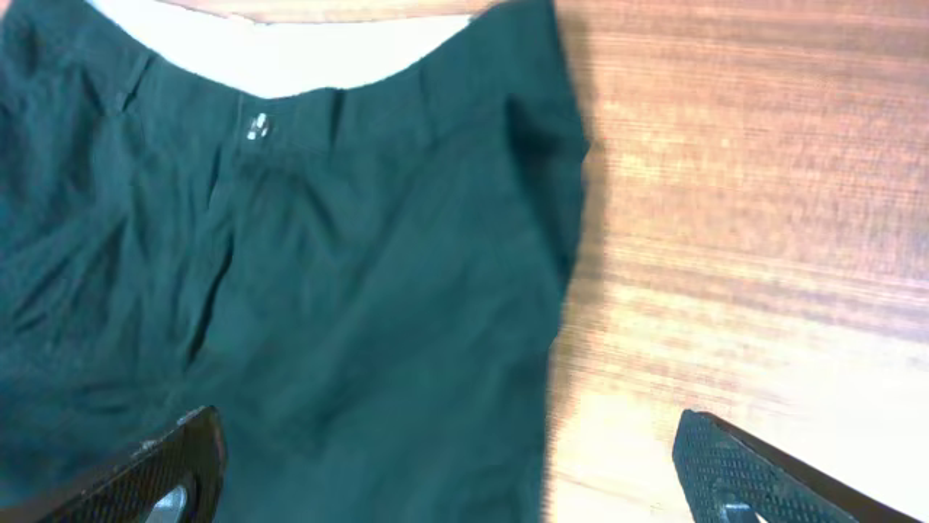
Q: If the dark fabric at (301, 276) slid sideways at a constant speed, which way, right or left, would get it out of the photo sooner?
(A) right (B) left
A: (B)
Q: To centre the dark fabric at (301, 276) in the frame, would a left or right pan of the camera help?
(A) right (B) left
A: (B)
